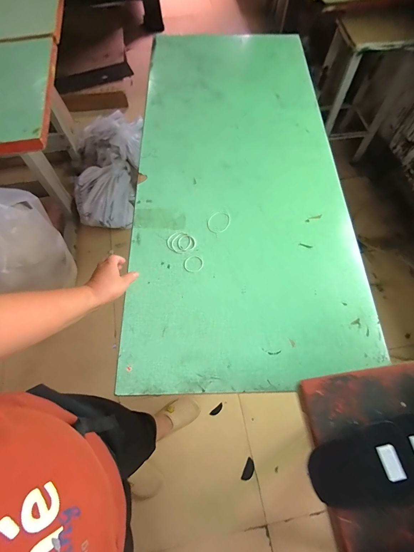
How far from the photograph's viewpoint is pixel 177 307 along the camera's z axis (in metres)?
0.589

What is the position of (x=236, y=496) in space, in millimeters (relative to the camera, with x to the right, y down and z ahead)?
(109, 823, 1050)

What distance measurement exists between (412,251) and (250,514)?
4.407 ft

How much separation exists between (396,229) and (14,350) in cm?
167.4

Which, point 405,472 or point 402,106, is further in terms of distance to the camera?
point 402,106

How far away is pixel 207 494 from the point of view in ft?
3.495

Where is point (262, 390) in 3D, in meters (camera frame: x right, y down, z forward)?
(0.102, 0.212, 0.523)

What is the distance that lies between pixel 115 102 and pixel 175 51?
3.509 ft

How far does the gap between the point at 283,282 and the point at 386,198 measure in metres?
1.297

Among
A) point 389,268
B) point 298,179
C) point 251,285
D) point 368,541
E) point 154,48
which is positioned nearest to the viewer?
point 368,541

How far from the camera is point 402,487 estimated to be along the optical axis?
1.255 ft

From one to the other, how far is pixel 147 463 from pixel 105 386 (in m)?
0.350

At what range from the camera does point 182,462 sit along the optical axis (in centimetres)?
110.8

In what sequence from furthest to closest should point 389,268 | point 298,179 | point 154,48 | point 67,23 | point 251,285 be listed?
1. point 67,23
2. point 389,268
3. point 154,48
4. point 298,179
5. point 251,285

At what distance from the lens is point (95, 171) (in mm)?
1516

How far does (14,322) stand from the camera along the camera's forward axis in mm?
373

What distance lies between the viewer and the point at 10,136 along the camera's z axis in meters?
0.823

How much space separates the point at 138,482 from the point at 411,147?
1951 mm

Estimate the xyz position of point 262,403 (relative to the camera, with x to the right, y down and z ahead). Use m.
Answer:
(0.229, 0.527, 1.167)

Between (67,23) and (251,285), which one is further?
(67,23)

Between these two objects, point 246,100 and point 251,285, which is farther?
point 246,100

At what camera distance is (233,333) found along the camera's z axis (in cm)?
56.6

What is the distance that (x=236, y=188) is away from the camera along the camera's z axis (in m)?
0.720
